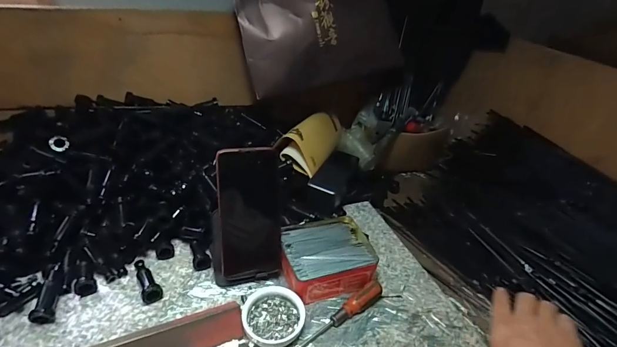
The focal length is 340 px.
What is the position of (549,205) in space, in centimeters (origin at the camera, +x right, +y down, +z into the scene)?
(38.1, 5.1, 54.2)

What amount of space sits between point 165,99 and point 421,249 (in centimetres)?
53.9

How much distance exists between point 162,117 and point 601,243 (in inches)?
27.85

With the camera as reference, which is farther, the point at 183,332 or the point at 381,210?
the point at 381,210

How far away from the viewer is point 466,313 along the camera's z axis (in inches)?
19.28

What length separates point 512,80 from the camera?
694 mm

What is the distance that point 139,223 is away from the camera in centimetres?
48.7

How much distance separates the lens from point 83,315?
16.11 inches

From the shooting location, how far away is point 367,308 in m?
0.446

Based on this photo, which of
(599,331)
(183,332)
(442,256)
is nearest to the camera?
(183,332)

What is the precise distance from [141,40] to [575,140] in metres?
0.774

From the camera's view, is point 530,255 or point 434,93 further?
point 434,93

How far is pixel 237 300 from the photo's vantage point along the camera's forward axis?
1.458ft

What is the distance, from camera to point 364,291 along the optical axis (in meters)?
0.447

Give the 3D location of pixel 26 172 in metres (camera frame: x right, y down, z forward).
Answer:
(-0.395, -0.001, 0.480)

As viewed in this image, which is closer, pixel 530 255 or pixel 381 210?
pixel 530 255

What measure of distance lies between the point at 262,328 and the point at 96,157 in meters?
0.356

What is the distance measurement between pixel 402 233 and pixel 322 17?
404mm

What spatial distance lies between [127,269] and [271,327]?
0.708ft

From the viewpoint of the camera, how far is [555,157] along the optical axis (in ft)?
1.967

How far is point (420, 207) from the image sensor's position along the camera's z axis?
0.649 metres

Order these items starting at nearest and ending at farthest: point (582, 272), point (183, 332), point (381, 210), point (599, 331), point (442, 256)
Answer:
point (183, 332), point (599, 331), point (582, 272), point (442, 256), point (381, 210)

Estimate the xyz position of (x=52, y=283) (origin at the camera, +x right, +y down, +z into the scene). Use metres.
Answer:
(-0.314, 0.134, 0.419)
